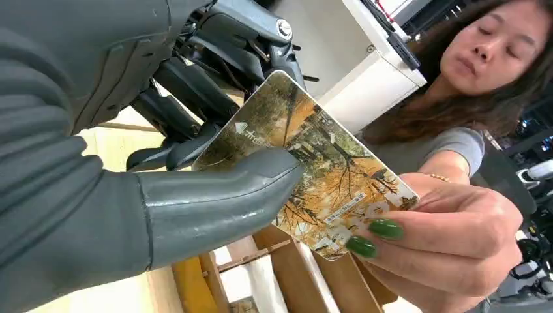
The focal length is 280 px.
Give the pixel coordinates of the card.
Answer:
(313,170)

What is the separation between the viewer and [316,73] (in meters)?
0.66
